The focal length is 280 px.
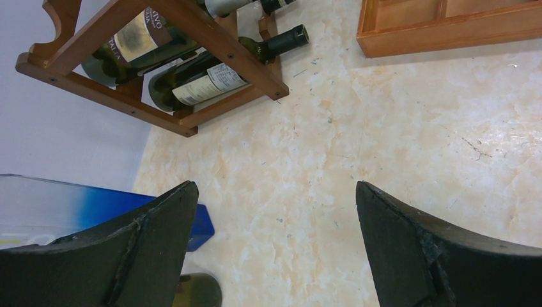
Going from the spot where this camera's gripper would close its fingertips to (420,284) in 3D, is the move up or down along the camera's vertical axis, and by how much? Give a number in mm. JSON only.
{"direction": "down", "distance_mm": 20}

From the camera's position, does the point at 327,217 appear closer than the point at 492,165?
No

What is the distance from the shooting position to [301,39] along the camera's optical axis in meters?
0.41

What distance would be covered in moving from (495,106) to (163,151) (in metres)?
0.55

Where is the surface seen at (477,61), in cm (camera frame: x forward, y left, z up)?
(30.3, -22.4, 10.3)

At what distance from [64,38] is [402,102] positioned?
0.45 meters

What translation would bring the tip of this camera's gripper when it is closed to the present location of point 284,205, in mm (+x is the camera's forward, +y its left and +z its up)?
(238, -12, -54)

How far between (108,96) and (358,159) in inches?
14.24

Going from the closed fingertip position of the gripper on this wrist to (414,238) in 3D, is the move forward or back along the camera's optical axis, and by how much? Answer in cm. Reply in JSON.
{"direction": "back", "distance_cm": 6.4}

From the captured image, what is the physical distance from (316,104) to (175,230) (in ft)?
1.05

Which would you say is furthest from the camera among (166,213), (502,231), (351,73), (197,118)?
(197,118)

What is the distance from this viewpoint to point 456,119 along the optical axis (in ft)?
0.98

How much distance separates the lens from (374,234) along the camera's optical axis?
4.70 inches

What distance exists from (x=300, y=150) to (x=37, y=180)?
30.4cm

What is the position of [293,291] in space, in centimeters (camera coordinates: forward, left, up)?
(34.8, -2.2, -17.5)

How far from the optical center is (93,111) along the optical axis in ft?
1.82

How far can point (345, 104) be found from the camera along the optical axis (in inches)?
14.86

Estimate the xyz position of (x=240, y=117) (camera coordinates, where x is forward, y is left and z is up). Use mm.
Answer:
(481, 62, 63)

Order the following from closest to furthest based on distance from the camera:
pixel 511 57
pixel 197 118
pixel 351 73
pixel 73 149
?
pixel 511 57
pixel 351 73
pixel 197 118
pixel 73 149

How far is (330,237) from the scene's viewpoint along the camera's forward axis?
1.116 feet

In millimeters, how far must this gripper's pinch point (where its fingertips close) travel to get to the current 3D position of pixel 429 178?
225

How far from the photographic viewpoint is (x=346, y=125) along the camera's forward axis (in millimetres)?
368

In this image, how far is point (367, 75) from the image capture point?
1.217 ft

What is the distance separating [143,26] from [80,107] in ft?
0.96

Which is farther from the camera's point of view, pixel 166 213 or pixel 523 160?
pixel 523 160

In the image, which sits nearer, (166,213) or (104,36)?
(166,213)

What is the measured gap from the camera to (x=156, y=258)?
0.10 m
